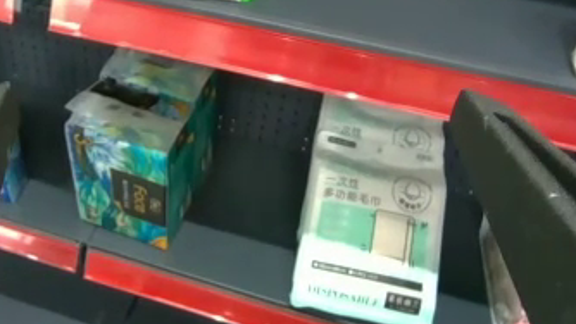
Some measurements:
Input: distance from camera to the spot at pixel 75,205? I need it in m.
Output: I'd say 0.738 metres.
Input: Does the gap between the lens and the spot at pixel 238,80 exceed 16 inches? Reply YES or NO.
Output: YES
